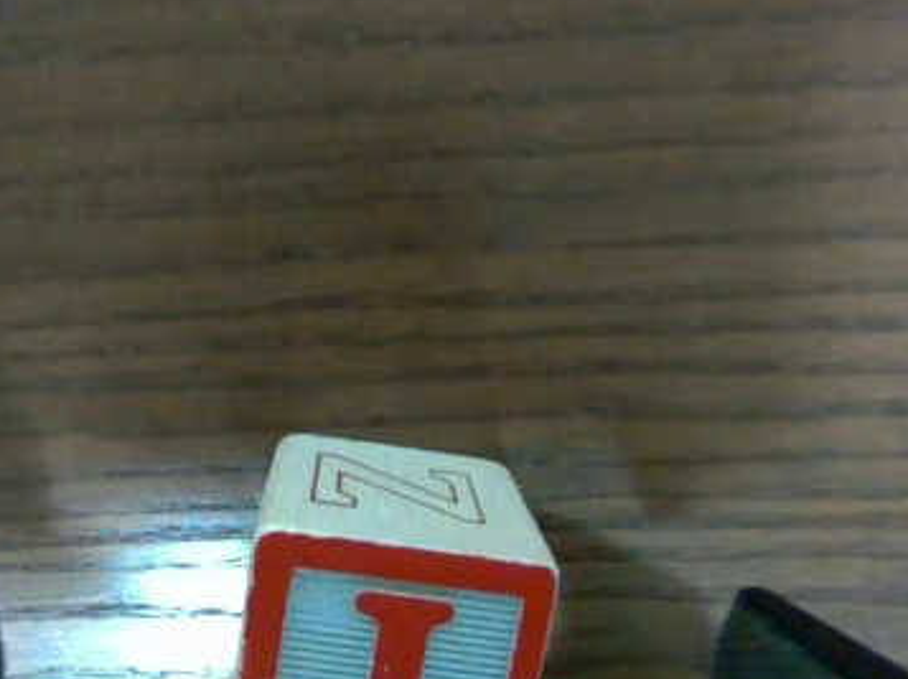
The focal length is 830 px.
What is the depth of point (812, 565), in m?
0.114
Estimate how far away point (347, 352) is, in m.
0.108
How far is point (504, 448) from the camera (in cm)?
11.1
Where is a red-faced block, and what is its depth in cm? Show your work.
Pixel: (403, 591)
Endpoints: (248, 610), (543, 649)
Size in pixels = sqrt((543 - 248)**2 + (649 - 610)**2) = 298 px
True size ~ 2.9 cm
Depth = focal length * true size / size in pixels = 830 * 2.9 / 298 = 8.1 cm
